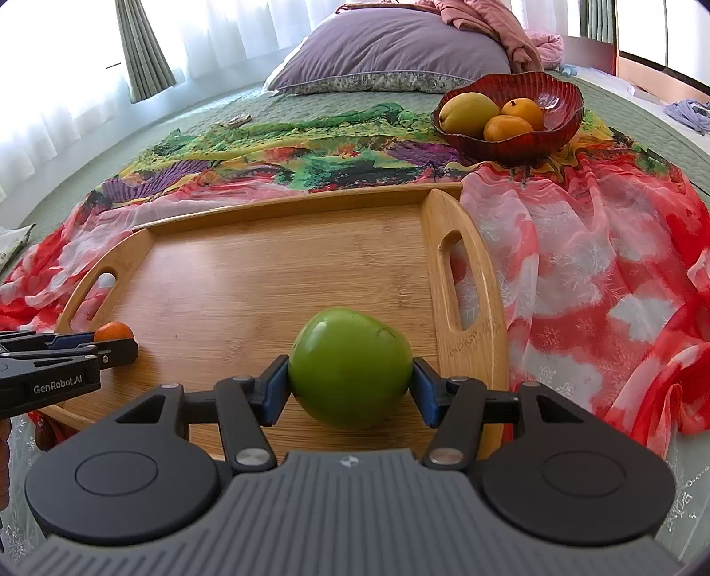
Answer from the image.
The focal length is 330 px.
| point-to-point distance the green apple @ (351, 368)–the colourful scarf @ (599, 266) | 0.214 m |
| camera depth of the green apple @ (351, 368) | 0.113 m |
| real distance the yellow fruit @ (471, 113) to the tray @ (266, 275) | 0.322 m |
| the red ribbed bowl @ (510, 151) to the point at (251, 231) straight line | 0.298 m |
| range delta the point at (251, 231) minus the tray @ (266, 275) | 0.050 m |
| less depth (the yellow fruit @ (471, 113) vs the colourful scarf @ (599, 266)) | the colourful scarf |
